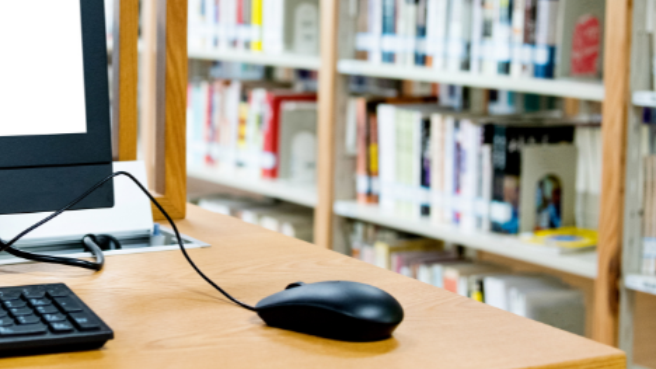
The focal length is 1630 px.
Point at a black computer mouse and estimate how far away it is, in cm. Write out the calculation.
Location: (334, 310)
Endpoints: (257, 306), (404, 314)
Span in the image = √((404 − 257)² + (314 − 306)²) = 147 px
True span ≈ 10.6 cm
Depth = focal length × true span ÷ span in the image = 1630 × 10.6 ÷ 147 = 117.5 cm
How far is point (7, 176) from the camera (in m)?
1.297
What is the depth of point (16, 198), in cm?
130.0
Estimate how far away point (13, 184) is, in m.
1.299
